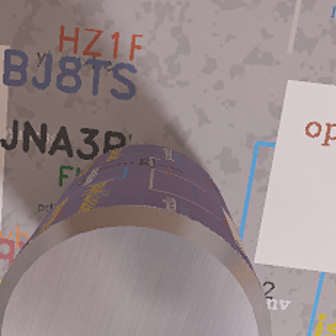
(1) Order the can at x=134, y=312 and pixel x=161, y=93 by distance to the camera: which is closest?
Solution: the can at x=134, y=312
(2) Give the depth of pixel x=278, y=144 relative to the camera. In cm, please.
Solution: 23.9 cm
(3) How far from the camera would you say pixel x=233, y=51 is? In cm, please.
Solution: 23.2 cm
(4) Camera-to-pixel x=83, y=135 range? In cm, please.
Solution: 23.8 cm
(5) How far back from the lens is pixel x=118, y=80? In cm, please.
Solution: 23.4 cm
